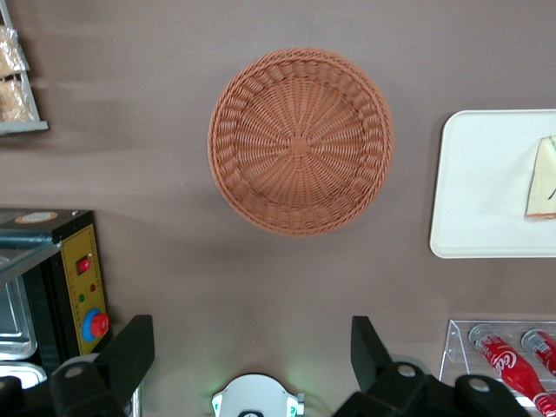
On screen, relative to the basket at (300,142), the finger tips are lower.
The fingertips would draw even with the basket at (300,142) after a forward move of 43 centimetres.
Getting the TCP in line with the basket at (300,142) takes 5 centimetres to the right and 10 centimetres up.
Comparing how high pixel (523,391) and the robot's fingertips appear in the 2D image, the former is lower.
